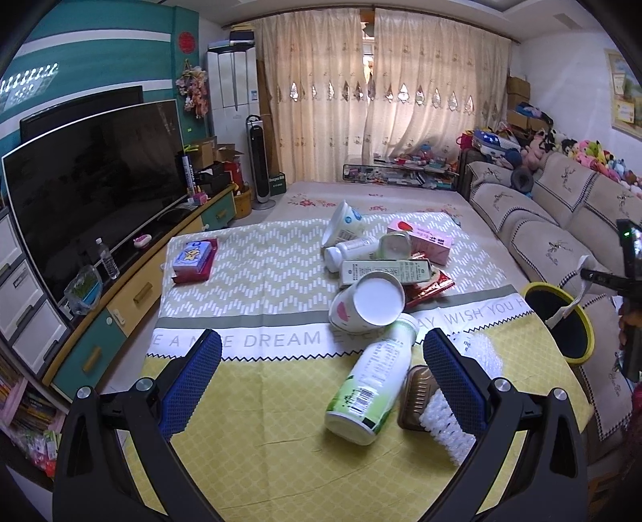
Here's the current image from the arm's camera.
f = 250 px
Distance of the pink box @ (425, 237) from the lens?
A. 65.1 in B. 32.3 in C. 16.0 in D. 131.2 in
C.
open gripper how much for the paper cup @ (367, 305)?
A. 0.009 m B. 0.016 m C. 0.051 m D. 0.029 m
C.
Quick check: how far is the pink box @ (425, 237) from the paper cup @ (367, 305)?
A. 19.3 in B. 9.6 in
B.
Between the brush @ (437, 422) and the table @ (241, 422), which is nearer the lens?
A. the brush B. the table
A.
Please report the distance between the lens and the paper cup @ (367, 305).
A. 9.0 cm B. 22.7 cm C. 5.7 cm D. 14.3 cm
B.
